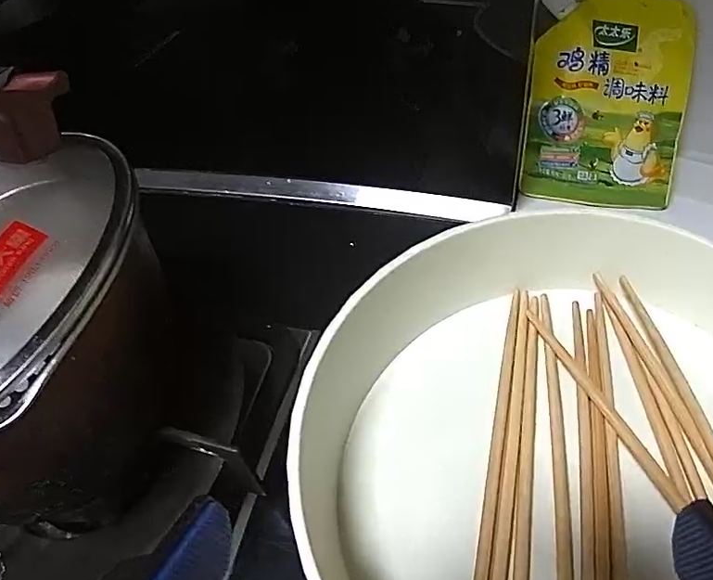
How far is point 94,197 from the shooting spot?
23.0cm

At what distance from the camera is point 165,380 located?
27.1cm

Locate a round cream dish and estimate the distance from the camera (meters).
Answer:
[315,429], 0.249 meters

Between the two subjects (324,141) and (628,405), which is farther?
(324,141)

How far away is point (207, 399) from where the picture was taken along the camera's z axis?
0.285 meters

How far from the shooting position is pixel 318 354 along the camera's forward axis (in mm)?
256

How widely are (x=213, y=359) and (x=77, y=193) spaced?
4.67 inches

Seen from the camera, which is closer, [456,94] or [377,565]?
[377,565]

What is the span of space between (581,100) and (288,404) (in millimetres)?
305

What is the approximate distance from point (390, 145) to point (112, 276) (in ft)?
0.865

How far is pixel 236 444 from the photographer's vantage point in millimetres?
280

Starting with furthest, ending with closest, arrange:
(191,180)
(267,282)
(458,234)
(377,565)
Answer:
(191,180), (267,282), (458,234), (377,565)

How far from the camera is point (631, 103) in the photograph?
0.385m

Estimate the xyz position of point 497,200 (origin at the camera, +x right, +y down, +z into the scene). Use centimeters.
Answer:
(10.6, -7.0, 42.5)

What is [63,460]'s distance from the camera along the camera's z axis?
8.32 inches

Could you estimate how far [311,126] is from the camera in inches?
16.94

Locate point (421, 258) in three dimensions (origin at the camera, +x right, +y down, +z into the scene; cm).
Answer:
(3.4, -1.7, 29.8)

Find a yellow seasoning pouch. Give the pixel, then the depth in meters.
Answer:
(607, 104), 0.392 meters

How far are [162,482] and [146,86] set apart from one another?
338 millimetres
